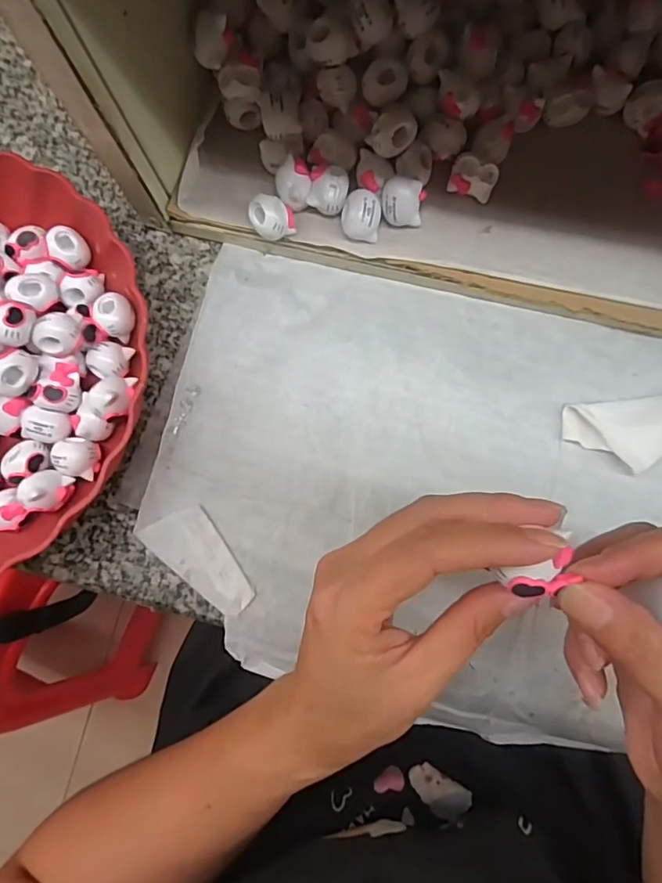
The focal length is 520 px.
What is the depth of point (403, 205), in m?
0.274
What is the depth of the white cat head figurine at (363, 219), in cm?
28.8
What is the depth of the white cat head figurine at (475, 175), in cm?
29.0
